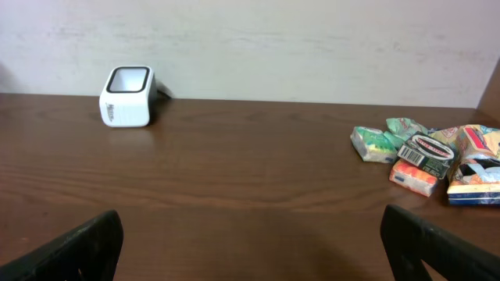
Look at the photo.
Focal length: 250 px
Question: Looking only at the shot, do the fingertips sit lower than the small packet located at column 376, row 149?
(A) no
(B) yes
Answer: B

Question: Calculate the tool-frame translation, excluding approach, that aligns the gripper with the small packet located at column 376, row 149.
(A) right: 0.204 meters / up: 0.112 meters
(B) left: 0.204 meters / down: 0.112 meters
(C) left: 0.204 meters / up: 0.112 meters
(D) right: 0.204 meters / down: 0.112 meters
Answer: D

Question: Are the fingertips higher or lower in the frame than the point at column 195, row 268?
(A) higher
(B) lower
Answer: A

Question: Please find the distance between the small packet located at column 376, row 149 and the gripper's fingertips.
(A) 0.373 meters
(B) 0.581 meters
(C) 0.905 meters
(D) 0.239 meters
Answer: A

